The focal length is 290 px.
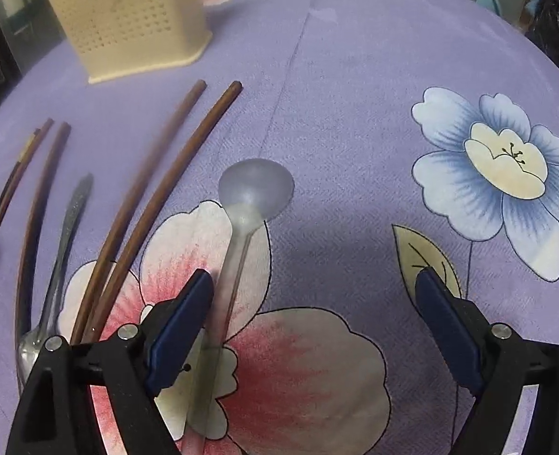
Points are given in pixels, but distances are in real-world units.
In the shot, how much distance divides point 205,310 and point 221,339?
0.015 metres

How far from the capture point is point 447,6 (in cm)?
23.8

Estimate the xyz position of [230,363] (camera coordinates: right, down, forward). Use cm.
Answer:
(-2.1, 5.6, 11.1)

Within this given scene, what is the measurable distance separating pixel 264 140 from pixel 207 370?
12.3 centimetres

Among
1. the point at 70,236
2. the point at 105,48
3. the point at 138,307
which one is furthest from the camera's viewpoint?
the point at 105,48

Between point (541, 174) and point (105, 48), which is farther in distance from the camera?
point (105, 48)

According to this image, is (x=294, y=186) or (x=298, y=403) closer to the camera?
(x=298, y=403)

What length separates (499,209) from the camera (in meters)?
0.124

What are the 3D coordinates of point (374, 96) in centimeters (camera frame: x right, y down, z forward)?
(6.1, -8.5, 17.0)

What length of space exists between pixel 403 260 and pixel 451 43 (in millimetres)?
224

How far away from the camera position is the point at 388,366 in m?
0.102

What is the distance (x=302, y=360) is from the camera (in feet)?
0.356

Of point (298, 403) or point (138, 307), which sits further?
point (138, 307)

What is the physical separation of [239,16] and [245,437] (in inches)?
13.54

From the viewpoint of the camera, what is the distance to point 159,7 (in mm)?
163

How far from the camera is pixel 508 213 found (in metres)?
0.121

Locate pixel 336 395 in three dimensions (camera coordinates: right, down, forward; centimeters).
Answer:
(2.0, 6.7, 10.0)

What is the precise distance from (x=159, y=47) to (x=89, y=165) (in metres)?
0.114

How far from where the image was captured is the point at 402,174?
141 mm

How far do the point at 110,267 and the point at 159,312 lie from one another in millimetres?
66

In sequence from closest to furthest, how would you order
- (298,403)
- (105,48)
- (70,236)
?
(298,403) < (70,236) < (105,48)

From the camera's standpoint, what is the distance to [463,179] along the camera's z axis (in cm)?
13.5

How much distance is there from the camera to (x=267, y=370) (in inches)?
4.25
